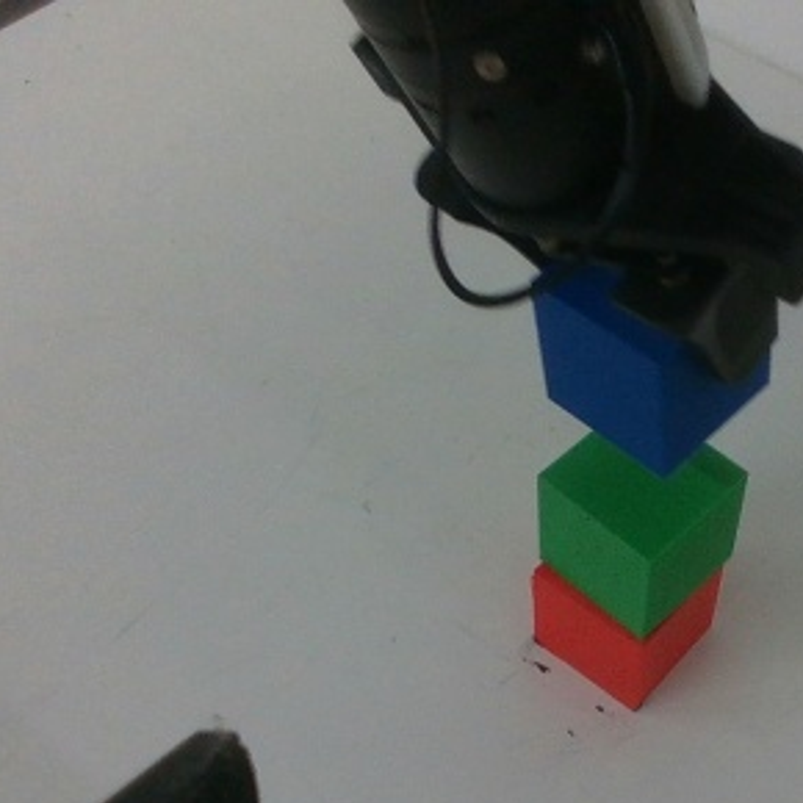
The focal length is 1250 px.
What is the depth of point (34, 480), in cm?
52.2
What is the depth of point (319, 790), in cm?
44.6
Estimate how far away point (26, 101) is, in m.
0.669
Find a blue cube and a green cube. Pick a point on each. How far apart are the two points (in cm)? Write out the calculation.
Blue cube: at (632, 377), depth ≈ 34.2 cm
Green cube: at (638, 527), depth ≈ 39.0 cm
Difference across the image ≈ 4.2 cm
Depth difference = 39.0 − 34.2 = 4.8 cm
Straight-line distance = √(difference across the image² + depth difference²) = √(4.2² + 4.8²) = 6.4 cm
